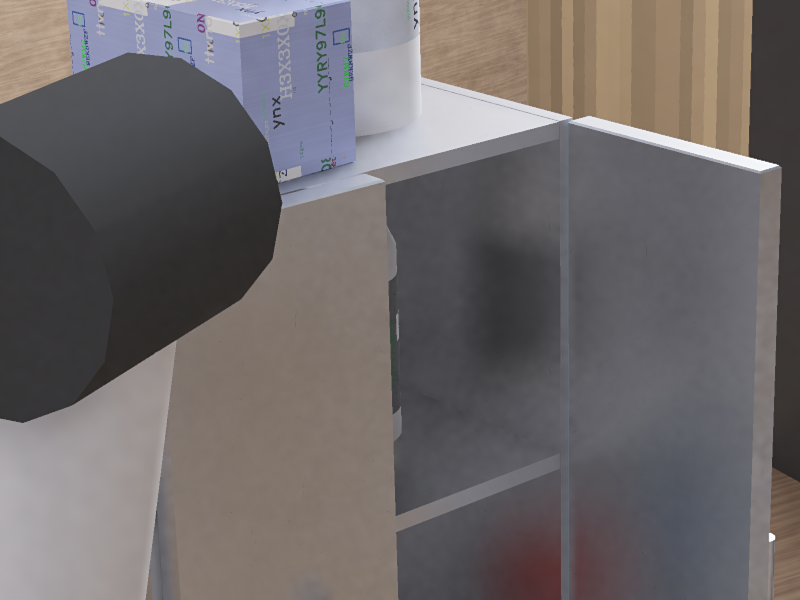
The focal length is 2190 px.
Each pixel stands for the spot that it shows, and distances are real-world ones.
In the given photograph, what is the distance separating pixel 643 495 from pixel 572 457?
5.0 cm

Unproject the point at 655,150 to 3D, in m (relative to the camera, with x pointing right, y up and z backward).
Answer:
(0.117, 0.069, -1.006)

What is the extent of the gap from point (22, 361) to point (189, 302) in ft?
0.186

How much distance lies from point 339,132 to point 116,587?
1.013 ft

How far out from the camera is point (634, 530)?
1.082 metres

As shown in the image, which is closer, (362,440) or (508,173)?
(362,440)

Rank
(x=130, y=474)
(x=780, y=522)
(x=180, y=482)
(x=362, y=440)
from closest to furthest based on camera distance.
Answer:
(x=130, y=474)
(x=180, y=482)
(x=362, y=440)
(x=780, y=522)

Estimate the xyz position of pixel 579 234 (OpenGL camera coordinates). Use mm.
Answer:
(87, 32, -1060)

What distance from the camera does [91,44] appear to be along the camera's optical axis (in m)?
1.012

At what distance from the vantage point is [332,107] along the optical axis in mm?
972

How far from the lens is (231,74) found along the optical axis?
938 millimetres

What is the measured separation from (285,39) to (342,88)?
4.2 centimetres

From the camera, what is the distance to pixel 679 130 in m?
4.629

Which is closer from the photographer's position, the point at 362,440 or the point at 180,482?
the point at 180,482

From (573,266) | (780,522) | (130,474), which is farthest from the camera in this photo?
(780,522)

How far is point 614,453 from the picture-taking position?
1.079 metres

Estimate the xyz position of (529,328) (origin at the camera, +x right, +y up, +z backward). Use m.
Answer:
(0.065, -0.014, -1.100)

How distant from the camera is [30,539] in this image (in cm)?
70.9

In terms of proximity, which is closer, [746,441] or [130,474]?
[130,474]

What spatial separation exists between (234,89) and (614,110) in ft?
12.605

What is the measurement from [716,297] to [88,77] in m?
0.391

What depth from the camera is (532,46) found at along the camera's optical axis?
4834 mm

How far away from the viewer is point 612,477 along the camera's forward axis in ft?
3.559
